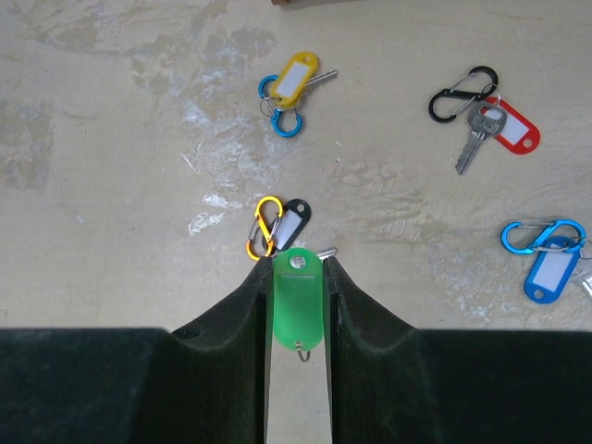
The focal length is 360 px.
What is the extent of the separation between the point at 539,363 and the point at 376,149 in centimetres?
25.1

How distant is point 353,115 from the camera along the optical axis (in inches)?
10.77

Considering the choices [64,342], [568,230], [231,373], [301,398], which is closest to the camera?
[64,342]

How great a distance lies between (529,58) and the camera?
251 mm

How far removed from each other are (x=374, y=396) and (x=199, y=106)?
0.941 feet

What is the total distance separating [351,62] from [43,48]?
0.278m

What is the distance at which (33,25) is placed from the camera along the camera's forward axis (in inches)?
12.88

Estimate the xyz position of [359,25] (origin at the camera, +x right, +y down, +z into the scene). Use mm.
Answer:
(43, -152, 272)

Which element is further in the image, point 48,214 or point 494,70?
point 48,214

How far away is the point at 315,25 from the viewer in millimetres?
279

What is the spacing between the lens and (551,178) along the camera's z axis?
249 mm

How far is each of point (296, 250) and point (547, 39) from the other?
24.4cm

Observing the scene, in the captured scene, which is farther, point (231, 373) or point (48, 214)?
point (48, 214)

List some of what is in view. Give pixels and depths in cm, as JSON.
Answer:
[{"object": "green tag", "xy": [297, 296], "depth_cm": 15.1}]

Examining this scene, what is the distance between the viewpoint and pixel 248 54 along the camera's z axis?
0.289 m

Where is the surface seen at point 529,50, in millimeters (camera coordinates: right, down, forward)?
(159, -123, 251)

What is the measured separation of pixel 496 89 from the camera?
252mm

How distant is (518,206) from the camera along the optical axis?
0.829 ft
